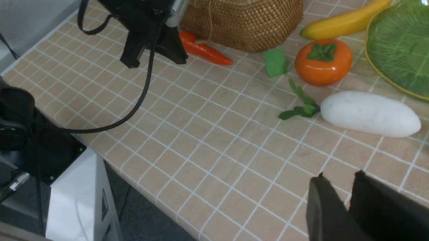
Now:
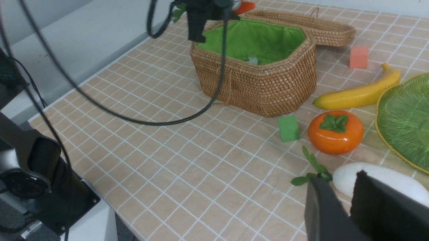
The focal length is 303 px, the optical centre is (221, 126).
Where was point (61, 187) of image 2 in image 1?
[42, 138]
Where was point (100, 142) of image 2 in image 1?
[79, 91]
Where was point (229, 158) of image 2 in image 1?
[215, 98]
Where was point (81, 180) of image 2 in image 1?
[65, 130]
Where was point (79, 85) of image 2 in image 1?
[50, 32]
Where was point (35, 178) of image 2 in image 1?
[13, 128]
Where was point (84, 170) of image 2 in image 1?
[66, 120]
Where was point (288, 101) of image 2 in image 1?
[274, 33]
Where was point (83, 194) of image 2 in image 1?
[69, 144]
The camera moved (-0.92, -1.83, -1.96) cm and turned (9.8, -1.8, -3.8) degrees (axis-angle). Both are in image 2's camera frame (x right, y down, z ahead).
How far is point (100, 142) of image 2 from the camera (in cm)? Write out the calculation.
Match in image 1: (79, 91)
Lens distortion: small
Without the rotation = (79, 91) rotated by (-9.8, 1.8, 3.8) degrees = (92, 134)
Shift in x = 92 − 100 = -8 px, too small to triangulate
Depth by eye ≈ 71.6 cm
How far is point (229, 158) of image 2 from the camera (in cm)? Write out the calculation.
Match in image 1: (215, 98)
Lens distortion: small
Without the rotation = (215, 98) rotated by (-9.8, 1.8, 3.8) degrees = (225, 150)
Shift in y = 150 − 158 = -8 px, too small to triangulate
Depth by eye ≈ 58.8 cm
